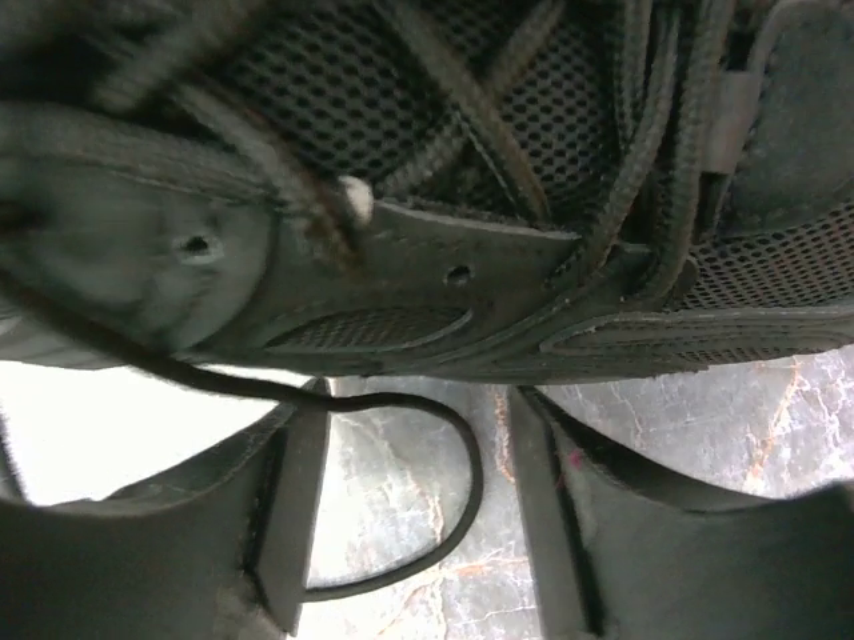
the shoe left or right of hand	right
